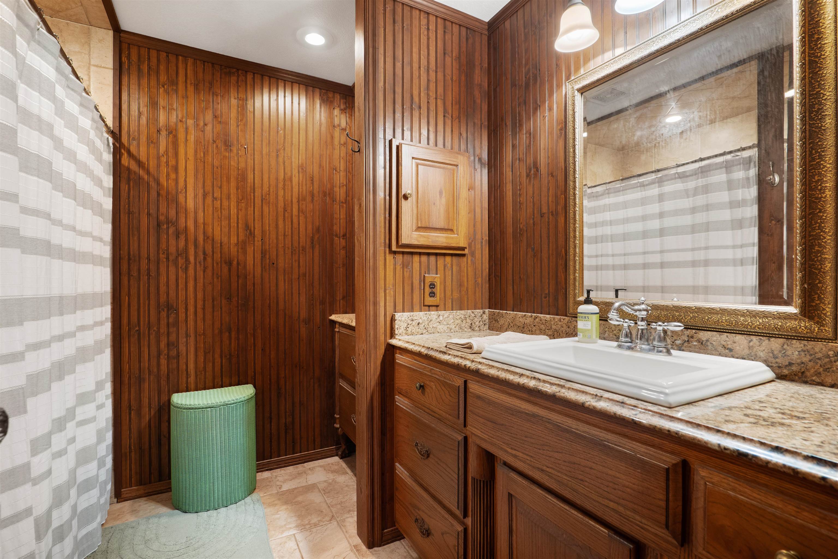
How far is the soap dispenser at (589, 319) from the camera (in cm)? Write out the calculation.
Endpoints: (588, 289), (588, 342)
Real size ≈ 19.3 cm
Apparent size = 342 - 289 = 53 px
Focal length ≈ 370 px
Distance = focal length · real size / apparent size = 370 · 19.3 / 53 = 134.7 cm
